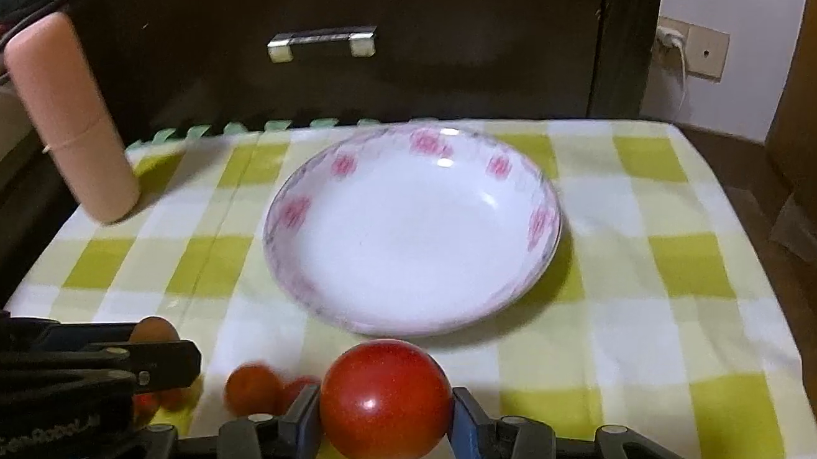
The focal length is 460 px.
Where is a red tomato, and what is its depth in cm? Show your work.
Position in the image: (384, 395)
Edges: (320, 402), (451, 402)
Span in the image = 451 - 320 = 131 px
True span: about 3.6 cm
Depth = focal length * true span / span in the image = 460 * 3.6 / 131 = 12.6 cm
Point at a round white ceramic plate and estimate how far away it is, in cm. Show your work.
Position in the image: (405, 230)
Edges: (265, 249), (560, 211)
Span in the image = sqrt((560 - 265)^2 + (249 - 211)^2) = 297 px
True span: about 17.6 cm
Depth = focal length * true span / span in the image = 460 * 17.6 / 297 = 27.3 cm
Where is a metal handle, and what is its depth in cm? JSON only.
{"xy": [360, 39], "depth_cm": 32.3}
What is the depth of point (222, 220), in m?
0.338
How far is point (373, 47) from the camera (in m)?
0.328
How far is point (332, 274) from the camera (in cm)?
28.1
